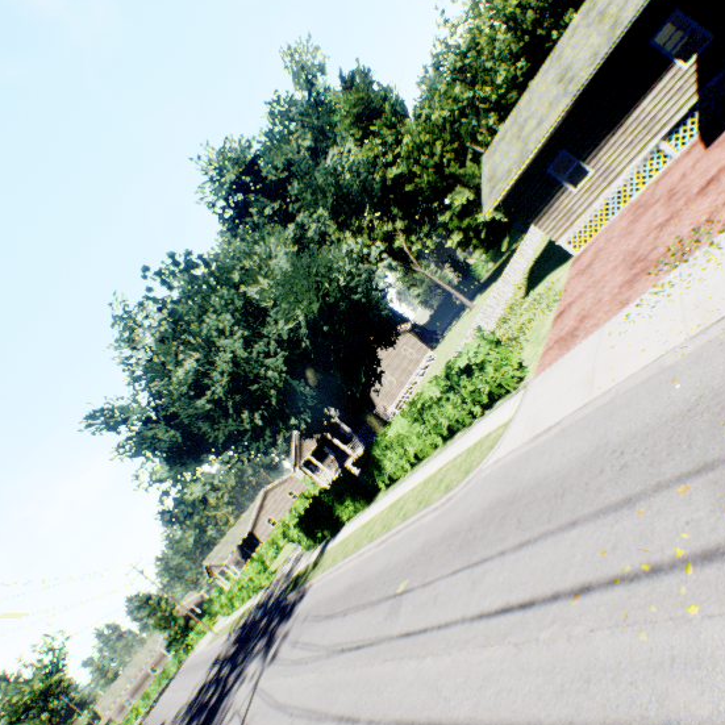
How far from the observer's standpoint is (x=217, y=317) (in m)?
16.2

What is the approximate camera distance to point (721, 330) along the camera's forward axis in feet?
20.6

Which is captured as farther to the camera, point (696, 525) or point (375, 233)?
point (375, 233)

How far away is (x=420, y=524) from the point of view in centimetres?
1257

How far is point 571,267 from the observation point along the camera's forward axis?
18.3 m

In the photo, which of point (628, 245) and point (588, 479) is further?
point (628, 245)

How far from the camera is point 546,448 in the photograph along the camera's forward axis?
8.71 m

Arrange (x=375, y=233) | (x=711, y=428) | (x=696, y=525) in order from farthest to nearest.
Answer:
(x=375, y=233)
(x=711, y=428)
(x=696, y=525)

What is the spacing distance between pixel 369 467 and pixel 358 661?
983cm

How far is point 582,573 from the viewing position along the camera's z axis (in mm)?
5458

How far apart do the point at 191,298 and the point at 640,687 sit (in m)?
15.7

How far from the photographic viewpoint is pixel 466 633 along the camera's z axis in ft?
22.3

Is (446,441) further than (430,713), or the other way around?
(446,441)

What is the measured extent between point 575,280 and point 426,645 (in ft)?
45.6

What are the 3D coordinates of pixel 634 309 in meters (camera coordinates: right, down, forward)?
(6.30, -1.22, 9.55)

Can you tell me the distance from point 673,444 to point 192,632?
246ft

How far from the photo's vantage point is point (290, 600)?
22.6m

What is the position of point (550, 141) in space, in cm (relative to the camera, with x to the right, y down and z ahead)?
(781, -917, 1724)

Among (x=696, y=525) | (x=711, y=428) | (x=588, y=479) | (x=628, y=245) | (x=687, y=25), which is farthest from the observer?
(x=687, y=25)

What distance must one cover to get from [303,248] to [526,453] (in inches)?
1919

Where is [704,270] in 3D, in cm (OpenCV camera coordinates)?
(660, -178, 793)

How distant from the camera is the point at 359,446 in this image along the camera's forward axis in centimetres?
3939

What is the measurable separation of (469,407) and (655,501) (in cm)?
938
